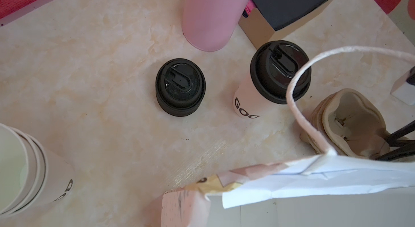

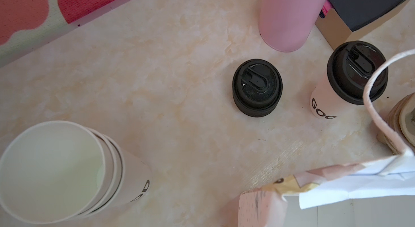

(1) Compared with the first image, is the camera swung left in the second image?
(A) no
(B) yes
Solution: B
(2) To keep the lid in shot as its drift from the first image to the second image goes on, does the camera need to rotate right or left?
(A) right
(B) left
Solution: A
